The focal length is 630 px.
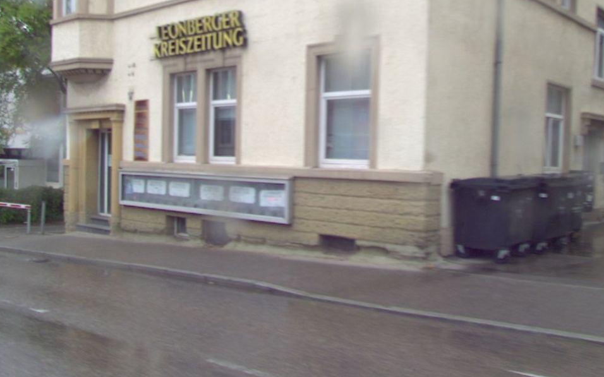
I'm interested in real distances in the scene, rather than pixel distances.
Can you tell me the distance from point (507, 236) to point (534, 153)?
3806mm

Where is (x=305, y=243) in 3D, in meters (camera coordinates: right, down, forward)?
(0.06, 0.96, 11.29)

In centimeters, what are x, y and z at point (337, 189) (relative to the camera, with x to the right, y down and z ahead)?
(60, 2, 1071)

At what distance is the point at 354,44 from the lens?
10515 mm

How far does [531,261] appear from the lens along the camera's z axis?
33.4ft

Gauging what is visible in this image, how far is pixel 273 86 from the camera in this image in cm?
1168

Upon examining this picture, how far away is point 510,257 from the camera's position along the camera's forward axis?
32.3 ft

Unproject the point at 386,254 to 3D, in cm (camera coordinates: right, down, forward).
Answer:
(137, 104, 1022)

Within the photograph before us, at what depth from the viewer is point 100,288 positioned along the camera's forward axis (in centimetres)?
1650

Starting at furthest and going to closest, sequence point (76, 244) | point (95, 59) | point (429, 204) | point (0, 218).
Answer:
point (0, 218) → point (95, 59) → point (76, 244) → point (429, 204)

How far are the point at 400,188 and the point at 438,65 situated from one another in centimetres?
196

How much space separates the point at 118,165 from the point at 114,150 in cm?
36

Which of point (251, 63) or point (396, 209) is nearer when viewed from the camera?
point (396, 209)

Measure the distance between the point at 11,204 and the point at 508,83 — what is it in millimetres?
14820

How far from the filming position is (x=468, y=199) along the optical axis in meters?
10.1

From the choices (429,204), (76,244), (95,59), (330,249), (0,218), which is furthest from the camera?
(0,218)

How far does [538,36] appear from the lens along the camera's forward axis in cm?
1274

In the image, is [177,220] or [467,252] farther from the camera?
[177,220]

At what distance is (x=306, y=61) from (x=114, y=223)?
22.3ft

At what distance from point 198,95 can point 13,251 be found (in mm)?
5407

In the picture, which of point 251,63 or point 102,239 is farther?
point 102,239

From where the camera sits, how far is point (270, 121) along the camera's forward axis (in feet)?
38.6

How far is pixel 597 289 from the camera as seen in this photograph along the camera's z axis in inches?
307
